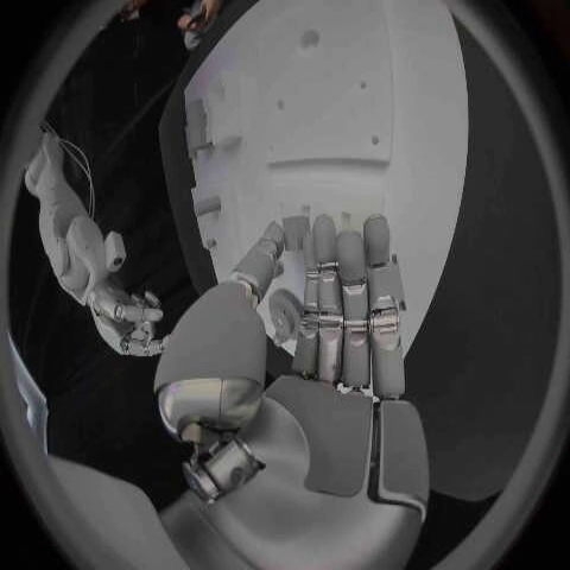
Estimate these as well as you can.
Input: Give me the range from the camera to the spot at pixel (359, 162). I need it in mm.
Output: 101 millimetres.
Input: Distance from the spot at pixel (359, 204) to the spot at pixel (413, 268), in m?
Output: 0.059 metres.
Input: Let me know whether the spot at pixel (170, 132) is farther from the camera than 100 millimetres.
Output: Yep.
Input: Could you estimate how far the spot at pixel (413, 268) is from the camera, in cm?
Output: 10.4 centimetres.
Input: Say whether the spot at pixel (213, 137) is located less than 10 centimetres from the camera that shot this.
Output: Nope.
